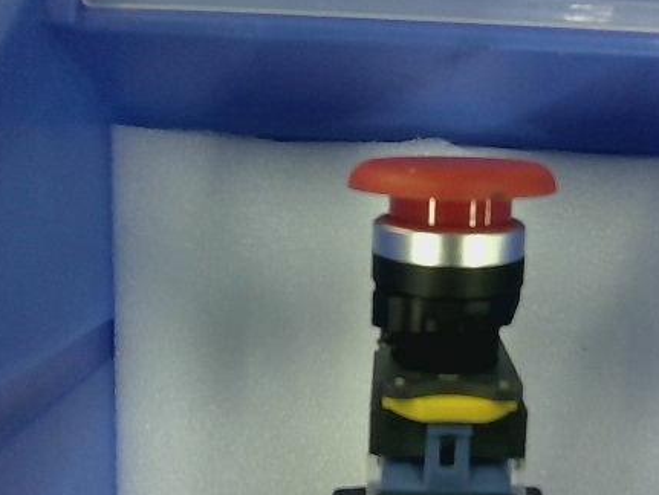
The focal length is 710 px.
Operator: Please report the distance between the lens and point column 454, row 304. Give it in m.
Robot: approximately 0.127 m
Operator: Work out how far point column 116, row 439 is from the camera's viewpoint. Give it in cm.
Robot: approximately 21.3 cm
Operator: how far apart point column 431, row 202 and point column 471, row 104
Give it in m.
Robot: approximately 0.059 m
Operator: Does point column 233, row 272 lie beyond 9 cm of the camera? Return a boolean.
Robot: true
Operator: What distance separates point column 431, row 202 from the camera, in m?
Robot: approximately 0.128 m
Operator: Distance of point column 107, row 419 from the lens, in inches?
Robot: approximately 8.2 in
